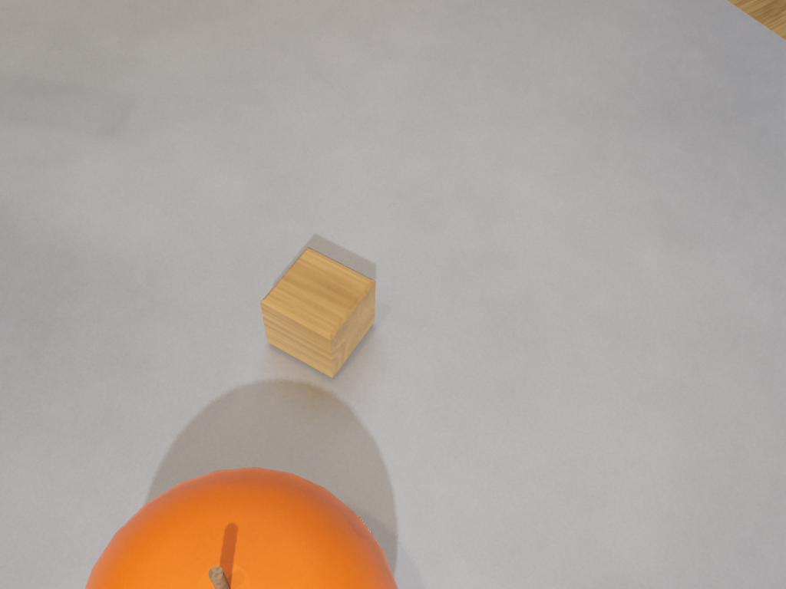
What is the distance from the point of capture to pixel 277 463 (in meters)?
0.231

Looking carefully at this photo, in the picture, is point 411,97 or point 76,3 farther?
point 76,3

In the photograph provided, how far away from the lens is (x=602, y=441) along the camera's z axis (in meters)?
0.238

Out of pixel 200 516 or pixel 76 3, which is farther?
pixel 76 3

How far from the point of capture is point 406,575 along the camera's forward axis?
214 mm

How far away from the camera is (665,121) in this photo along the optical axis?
0.316 meters

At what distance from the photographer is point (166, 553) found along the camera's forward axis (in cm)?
15.5

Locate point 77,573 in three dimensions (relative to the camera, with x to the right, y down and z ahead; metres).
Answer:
(-0.081, 0.072, 0.211)

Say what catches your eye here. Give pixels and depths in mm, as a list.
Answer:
- cube (319,310): 232 mm

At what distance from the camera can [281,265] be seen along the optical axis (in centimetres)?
27.0

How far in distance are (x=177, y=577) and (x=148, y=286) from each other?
13.0cm

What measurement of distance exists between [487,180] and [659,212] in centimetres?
6.1

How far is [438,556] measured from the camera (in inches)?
8.56

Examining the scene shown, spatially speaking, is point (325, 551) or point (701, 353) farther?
point (701, 353)

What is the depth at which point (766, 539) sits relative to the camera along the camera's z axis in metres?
0.223

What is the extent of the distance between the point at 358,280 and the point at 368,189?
6.2 cm

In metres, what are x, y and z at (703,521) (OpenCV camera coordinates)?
(0.085, 0.062, 0.226)
